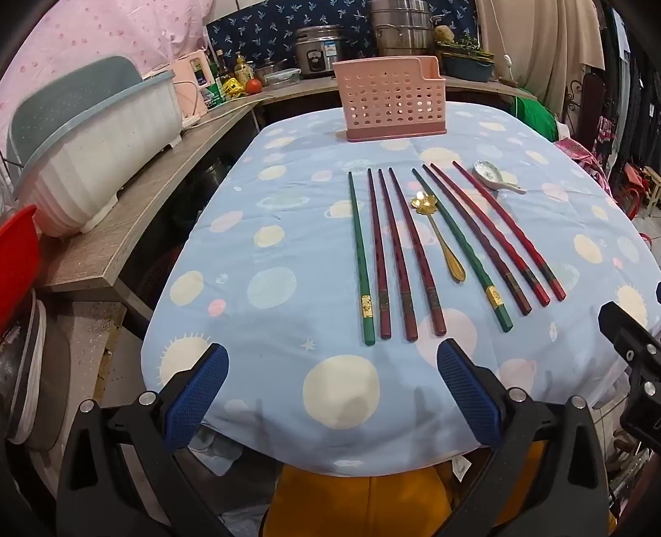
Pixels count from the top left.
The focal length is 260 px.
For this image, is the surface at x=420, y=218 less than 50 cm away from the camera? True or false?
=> true
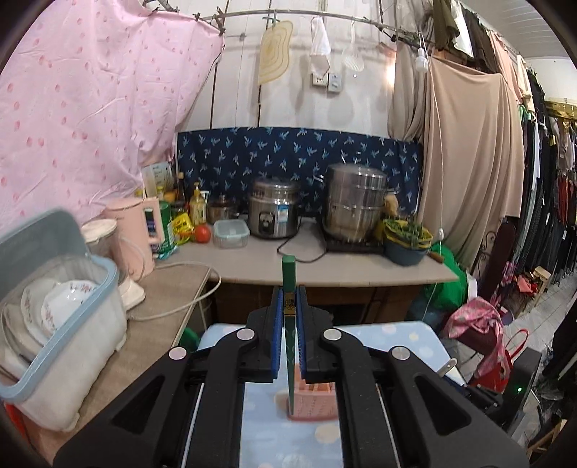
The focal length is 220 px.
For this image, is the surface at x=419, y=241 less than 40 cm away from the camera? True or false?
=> false
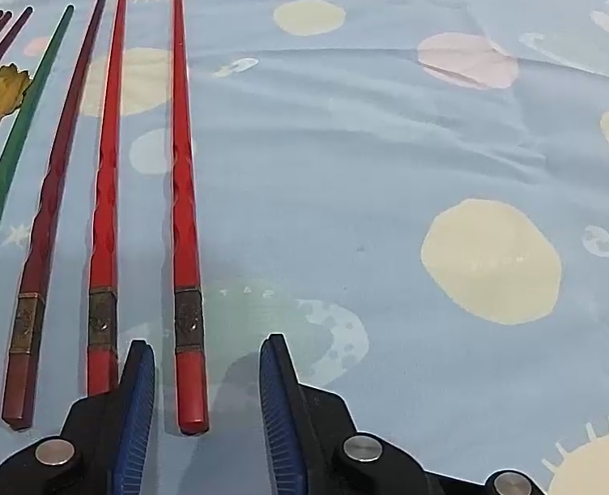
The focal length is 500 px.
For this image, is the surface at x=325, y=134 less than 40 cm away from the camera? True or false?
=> true
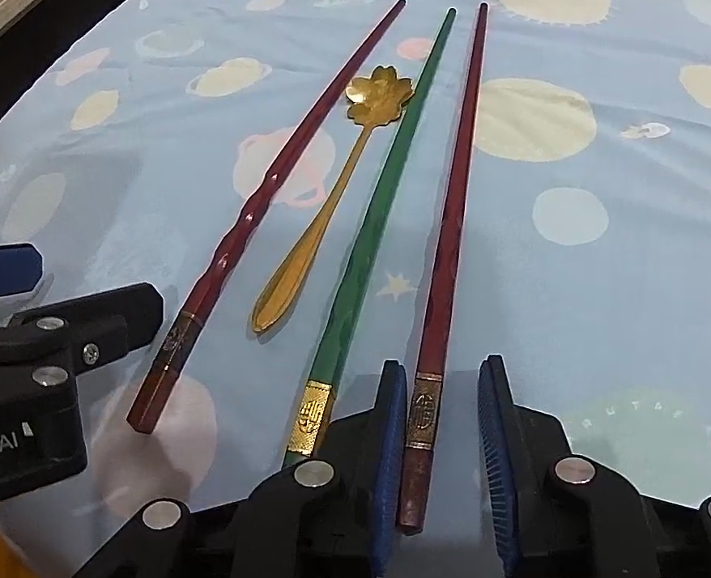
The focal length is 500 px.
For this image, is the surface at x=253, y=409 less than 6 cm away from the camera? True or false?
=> false
